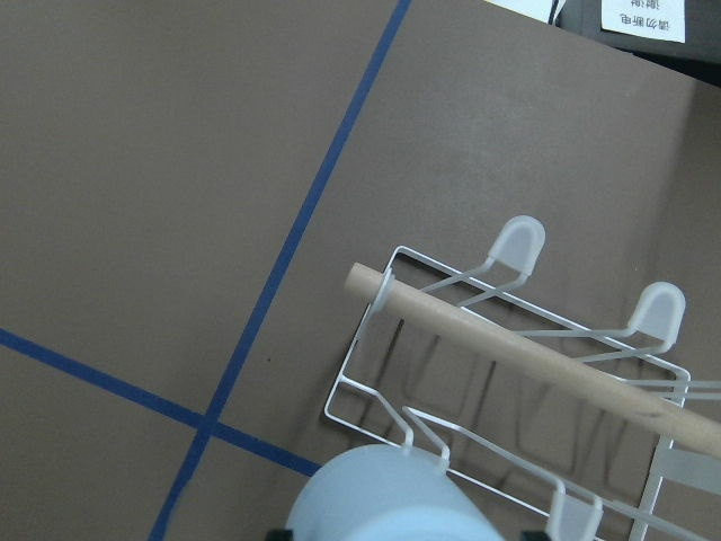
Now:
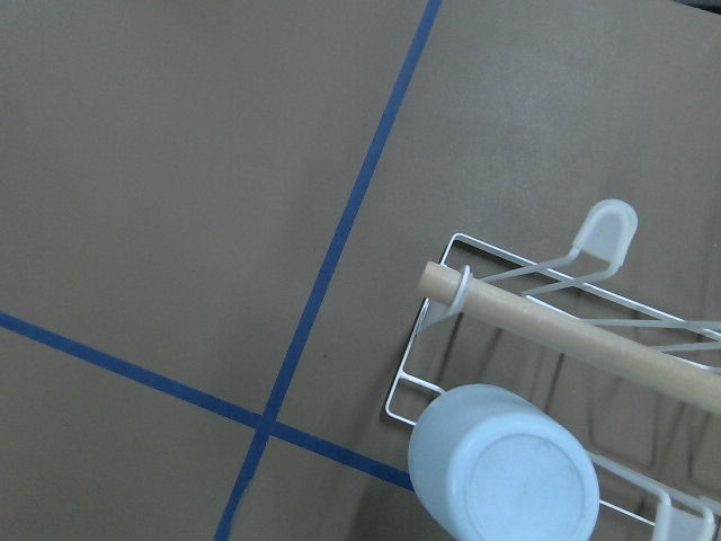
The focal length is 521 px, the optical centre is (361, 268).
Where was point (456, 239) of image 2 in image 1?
[399, 251]
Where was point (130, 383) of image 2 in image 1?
[73, 380]
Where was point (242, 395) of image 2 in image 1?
[186, 394]
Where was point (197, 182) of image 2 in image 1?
[153, 186]
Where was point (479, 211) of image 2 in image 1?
[422, 227]
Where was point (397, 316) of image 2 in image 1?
[340, 323]
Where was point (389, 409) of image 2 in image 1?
[328, 411]
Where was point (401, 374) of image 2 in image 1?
[341, 378]
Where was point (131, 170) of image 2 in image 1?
[88, 172]
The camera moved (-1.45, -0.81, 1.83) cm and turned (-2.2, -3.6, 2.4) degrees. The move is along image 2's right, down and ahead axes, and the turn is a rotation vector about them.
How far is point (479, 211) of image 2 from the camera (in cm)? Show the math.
Same point in image 1: (422, 227)
Lens distortion: small
Corrected for the turn = (422, 227) rotated by (2.2, 3.6, -2.4) degrees = (454, 203)
Shift in x = 454 - 479 = -25 px
Pixels from centre = 454 - 361 = 93 px
Depth = (focal length × move right - pixels from centre × move ahead) / shift = (521 × (-1.45) - 93 × 1.83) / (-25) = (-755.45 - 170.19) / (-25) = -925.64 / (-25) = 37.0 cm
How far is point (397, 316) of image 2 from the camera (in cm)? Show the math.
Same point in image 1: (340, 323)
Lens distortion: small
Corrected for the turn = (340, 323) rotated by (2.2, 3.6, -2.4) degrees = (375, 303)
Shift in x = 375 - 397 = -22 px
Pixels from centre = 375 - 361 = 14 px
Depth = (focal length × move right - pixels from centre × move ahead) / shift = (521 × (-1.45) - 14 × 1.83) / (-22) = (-755.45 - 25.62) / (-22) = -781.07 / (-22) = 35.5 cm
